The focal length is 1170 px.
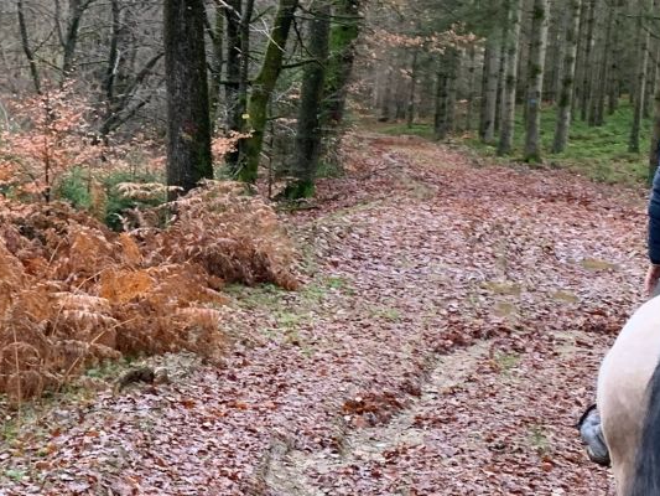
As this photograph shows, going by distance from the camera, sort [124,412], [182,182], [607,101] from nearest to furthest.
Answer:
[124,412], [182,182], [607,101]

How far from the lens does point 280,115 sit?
21815mm

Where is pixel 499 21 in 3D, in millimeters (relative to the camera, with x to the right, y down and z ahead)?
(4430, -6256, 34721)

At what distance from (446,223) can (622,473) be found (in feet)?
46.5

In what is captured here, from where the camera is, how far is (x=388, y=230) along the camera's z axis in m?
16.9

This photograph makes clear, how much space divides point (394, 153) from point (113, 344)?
25722 millimetres

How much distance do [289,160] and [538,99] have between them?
12.6m

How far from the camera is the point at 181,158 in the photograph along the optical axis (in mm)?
13853

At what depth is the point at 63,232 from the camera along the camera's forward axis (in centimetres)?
1165

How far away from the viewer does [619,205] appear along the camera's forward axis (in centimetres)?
2386

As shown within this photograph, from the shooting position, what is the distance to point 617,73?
4831cm

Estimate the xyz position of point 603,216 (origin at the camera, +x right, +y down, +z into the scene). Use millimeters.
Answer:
(4371, -530, 21478)

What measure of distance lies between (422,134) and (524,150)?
12597mm

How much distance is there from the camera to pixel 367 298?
1225 cm

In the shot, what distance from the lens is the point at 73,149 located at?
12.7m

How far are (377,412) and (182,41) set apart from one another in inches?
277

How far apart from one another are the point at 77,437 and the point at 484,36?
107 feet

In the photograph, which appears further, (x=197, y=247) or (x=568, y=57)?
(x=568, y=57)

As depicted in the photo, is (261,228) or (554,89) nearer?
(261,228)

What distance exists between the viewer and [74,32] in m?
23.4

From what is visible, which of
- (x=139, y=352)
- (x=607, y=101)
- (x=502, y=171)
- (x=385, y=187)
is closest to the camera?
(x=139, y=352)

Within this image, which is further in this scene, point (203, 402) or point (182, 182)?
point (182, 182)

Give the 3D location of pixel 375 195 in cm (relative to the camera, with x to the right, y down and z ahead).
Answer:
(71, -93, 2165)
